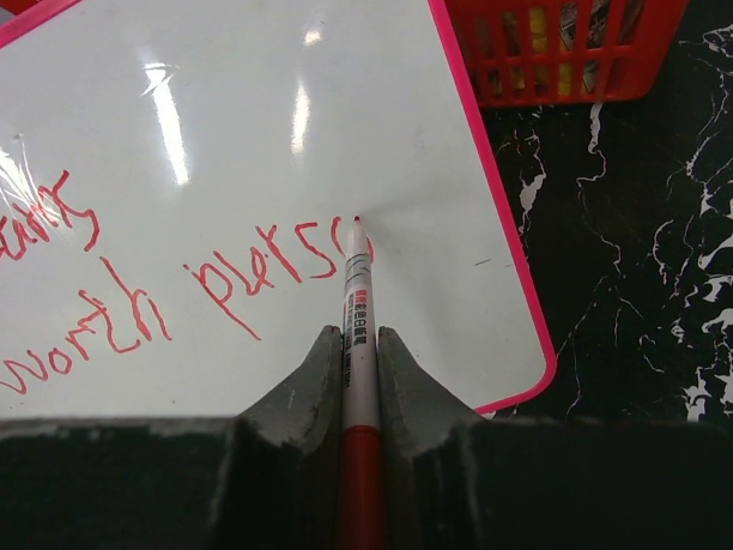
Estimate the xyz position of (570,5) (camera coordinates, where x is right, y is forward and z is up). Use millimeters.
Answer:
(103, 236, 136)

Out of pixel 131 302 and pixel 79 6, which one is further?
pixel 131 302

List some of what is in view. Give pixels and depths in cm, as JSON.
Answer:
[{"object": "marker", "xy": [358, 292], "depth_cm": 15.8}]

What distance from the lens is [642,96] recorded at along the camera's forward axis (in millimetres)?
296

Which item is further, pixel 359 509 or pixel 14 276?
pixel 14 276

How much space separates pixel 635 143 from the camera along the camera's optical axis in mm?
302

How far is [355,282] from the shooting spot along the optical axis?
0.544ft

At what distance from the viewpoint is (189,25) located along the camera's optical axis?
18.6 centimetres

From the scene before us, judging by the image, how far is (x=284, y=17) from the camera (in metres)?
0.185

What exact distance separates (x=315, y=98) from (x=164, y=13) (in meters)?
0.066

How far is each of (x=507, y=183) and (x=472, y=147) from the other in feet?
0.439

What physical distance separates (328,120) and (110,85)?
9.2cm

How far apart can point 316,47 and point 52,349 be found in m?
0.218

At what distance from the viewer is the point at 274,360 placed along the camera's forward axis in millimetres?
266

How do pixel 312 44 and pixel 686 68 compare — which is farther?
pixel 686 68

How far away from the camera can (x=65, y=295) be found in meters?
0.244

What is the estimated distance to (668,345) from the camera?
0.870 feet

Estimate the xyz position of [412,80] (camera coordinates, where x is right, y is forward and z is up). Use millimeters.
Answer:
(19, 196, 81)
